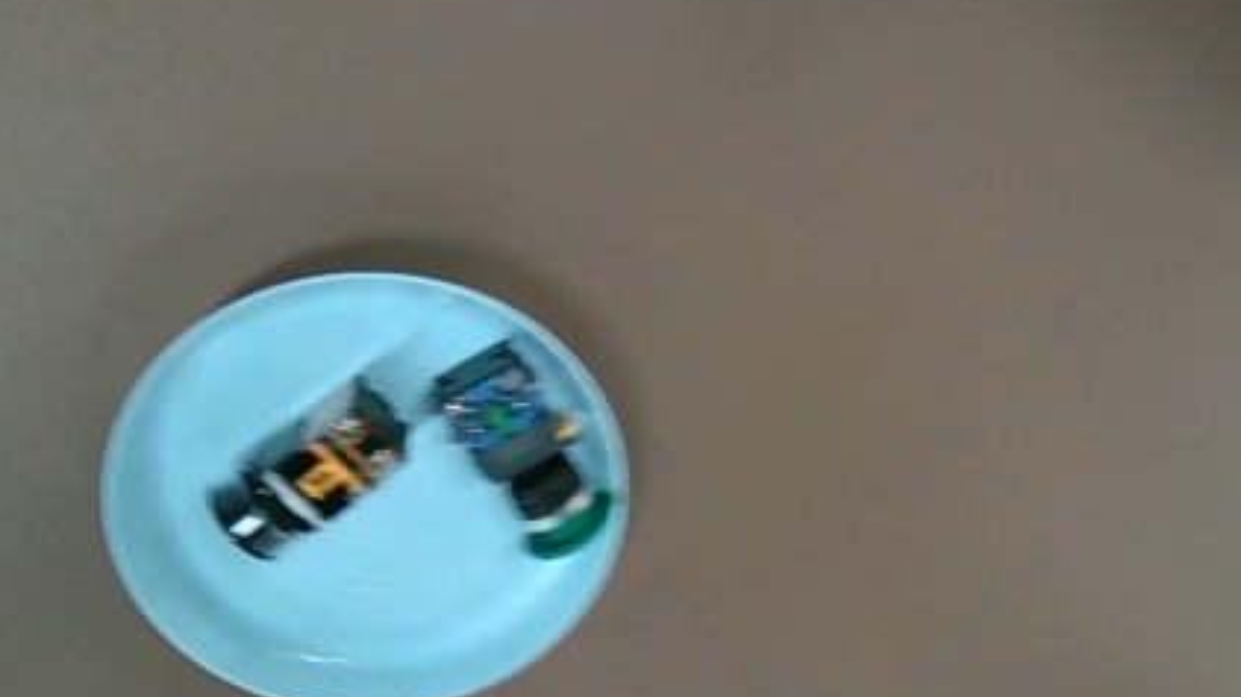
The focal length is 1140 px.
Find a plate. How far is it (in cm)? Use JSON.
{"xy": [416, 601], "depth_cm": 46.5}
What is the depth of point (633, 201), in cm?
41.9
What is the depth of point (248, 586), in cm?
44.7
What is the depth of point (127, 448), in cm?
40.0
